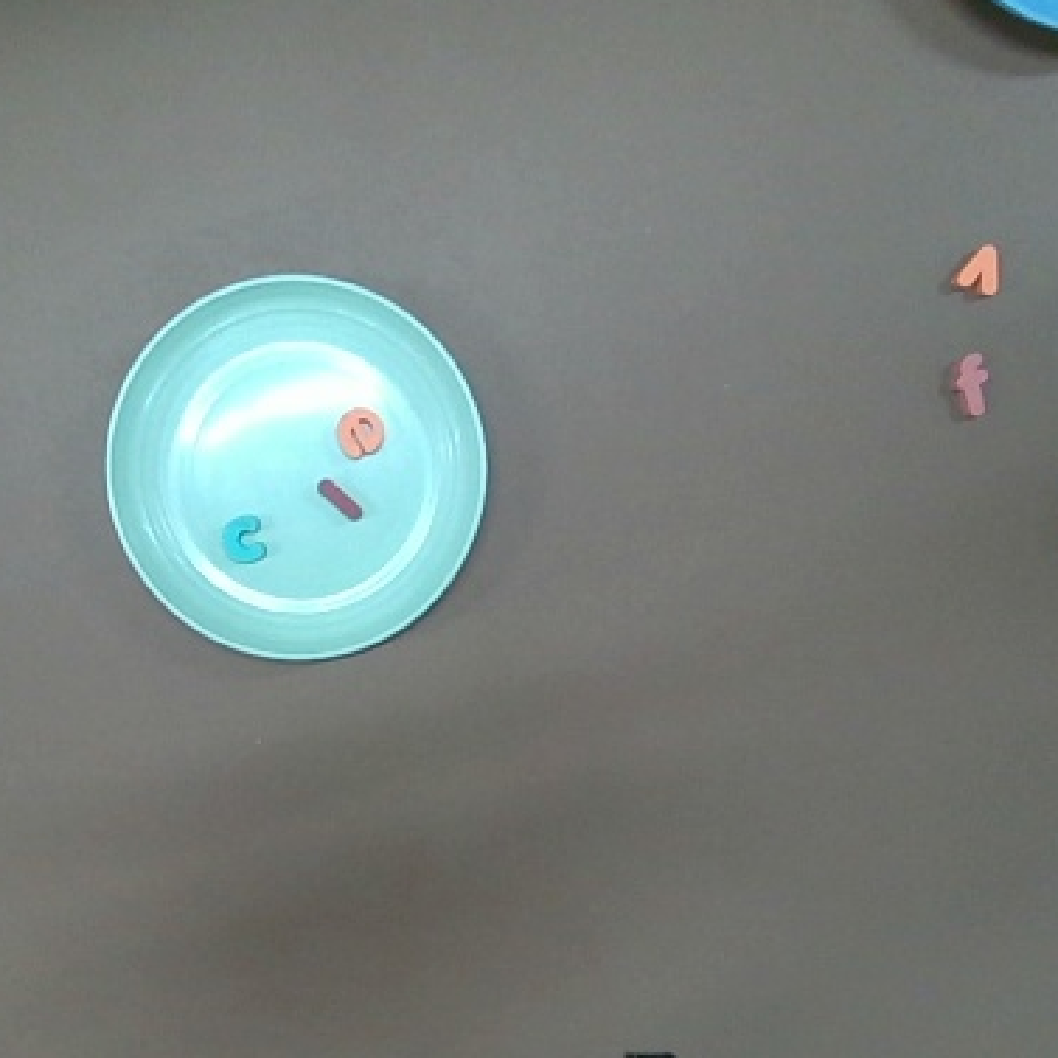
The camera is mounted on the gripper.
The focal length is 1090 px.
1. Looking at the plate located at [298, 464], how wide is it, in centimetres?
About 19.7 centimetres across.
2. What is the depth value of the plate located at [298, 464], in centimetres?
58.4 centimetres, roughly.
